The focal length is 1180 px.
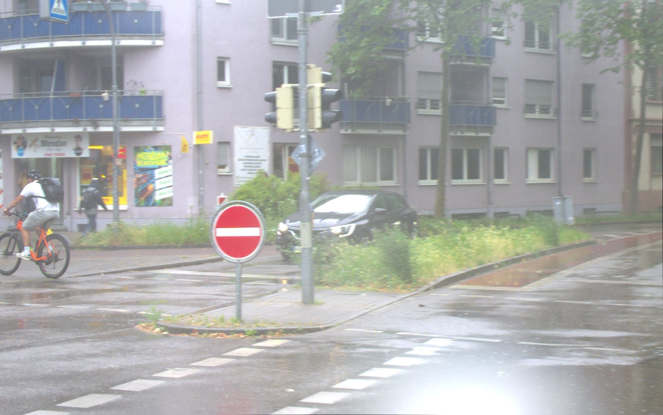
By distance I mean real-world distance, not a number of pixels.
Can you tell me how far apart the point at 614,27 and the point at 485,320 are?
135ft

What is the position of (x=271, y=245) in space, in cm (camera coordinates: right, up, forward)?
(-64, -46, 1295)

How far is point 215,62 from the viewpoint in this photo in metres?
38.5

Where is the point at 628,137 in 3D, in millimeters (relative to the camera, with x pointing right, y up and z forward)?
(13447, 2921, 53141)

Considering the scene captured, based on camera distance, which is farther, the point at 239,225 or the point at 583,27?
the point at 583,27

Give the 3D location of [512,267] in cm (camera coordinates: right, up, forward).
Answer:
(340, -119, 2200)

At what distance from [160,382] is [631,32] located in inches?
1428

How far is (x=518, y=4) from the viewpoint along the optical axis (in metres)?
40.9

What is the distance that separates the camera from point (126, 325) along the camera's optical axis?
1284cm

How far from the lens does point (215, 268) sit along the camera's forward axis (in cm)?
1297

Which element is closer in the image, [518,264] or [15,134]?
[518,264]

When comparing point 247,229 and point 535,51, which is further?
point 535,51

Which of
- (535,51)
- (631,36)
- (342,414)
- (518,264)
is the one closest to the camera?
(342,414)

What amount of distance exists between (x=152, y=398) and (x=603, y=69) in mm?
42388

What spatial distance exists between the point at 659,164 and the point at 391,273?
39.0 m

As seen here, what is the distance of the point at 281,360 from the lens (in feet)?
42.4

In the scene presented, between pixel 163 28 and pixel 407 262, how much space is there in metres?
22.4

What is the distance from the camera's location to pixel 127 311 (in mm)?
12801

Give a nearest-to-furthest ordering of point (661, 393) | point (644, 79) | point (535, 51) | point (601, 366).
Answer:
point (661, 393) → point (601, 366) → point (535, 51) → point (644, 79)

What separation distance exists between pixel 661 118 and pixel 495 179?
37.1ft

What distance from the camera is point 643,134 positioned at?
53.7 meters

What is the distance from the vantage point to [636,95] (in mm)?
53407

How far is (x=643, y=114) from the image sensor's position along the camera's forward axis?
176 ft
